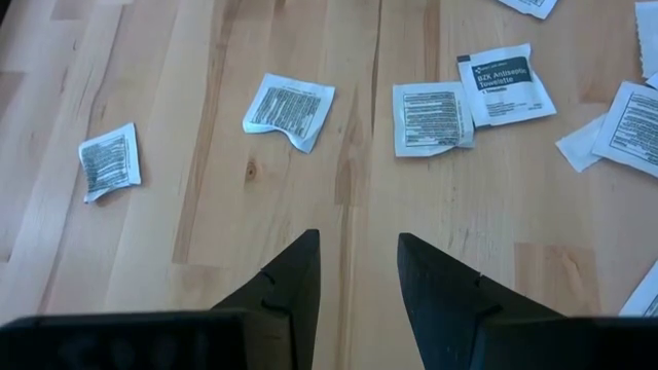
Input: Can you tell whether the packet seen at 508,97 is broader than 10 cm? Answer yes or no.
Output: No.
Input: From the camera, how far is the packet seen at 508,97?
Output: Around 21.8 cm.
